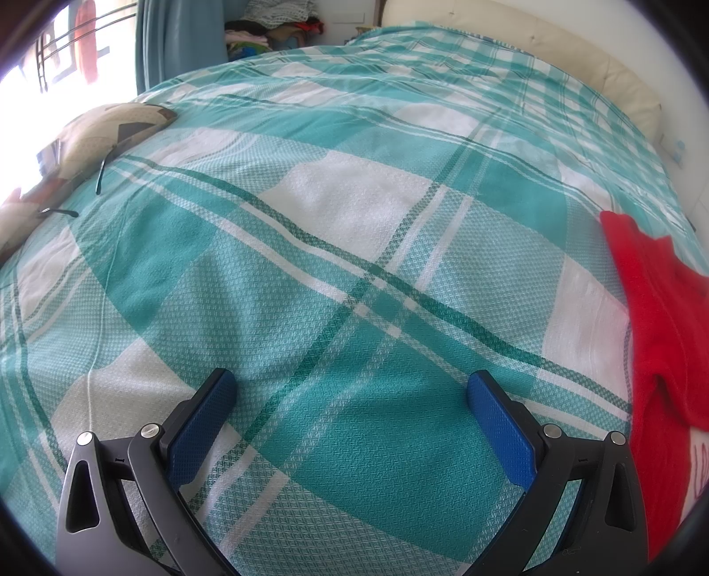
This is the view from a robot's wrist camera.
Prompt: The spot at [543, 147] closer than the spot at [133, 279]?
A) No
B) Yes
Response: A

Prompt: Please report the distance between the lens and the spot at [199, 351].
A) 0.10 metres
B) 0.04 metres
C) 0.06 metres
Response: A

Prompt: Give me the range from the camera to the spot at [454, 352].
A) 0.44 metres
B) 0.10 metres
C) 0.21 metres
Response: B

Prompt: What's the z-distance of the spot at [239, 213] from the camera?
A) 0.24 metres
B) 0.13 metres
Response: B

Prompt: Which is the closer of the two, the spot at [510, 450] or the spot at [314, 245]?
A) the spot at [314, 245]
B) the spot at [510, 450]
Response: B

